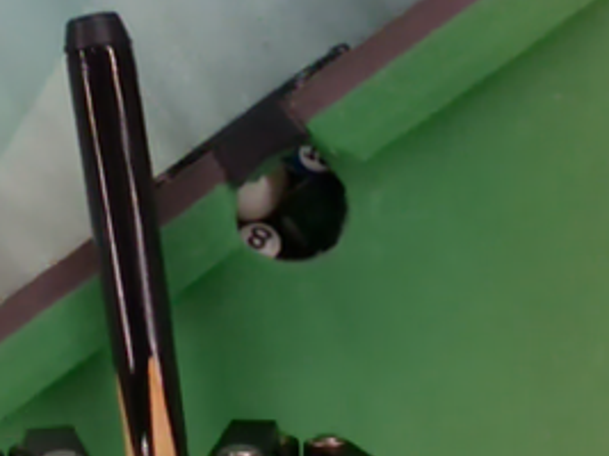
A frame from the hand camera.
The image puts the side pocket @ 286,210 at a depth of 0.340 m.
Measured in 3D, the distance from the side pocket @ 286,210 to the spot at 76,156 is 0.078 m.
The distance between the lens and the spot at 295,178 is 0.339 m.
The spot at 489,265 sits 0.318 m from the camera.
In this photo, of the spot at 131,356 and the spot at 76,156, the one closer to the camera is the spot at 131,356.
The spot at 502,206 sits 0.316 m from the camera.
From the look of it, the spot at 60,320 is 0.292 m from the camera.
